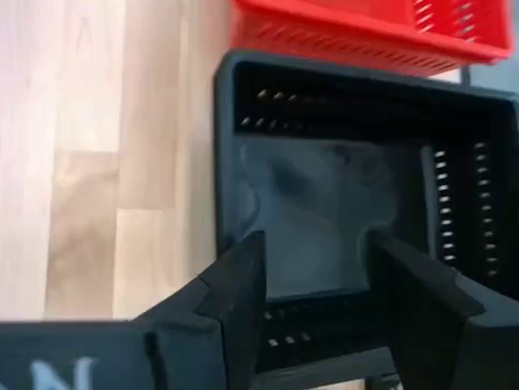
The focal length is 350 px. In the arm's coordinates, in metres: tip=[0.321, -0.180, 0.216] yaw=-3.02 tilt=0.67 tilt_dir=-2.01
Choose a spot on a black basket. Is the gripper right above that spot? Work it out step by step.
Black basket: at (370, 206)
Going straight down, the gripper lands at: (196, 261)
Error right in the image ≈ 0.148 m
Error up in the image ≈ 0.052 m
Image right, in the arm's axes = (cos(yaw), sin(yaw)) = (cos(-3.02), sin(-3.02)) = (-0.993, -0.121)
Image up, in the arm's axes = (-sin(yaw), cos(yaw)) = (0.121, -0.993)
Move = error right × image right + error up × image up = 0.148 × (-0.993, -0.121) + 0.052 × (0.121, -0.993) = (-0.141, -0.070) m
New position = tip + move = (0.321, -0.180) + (-0.141, -0.070) = (0.180, -0.250) m
Length of the move = √((-0.141)² + (-0.070)²) = 0.157 m
Lined up (within 0.02 m)? 0.157 ≥ 0.02, so no
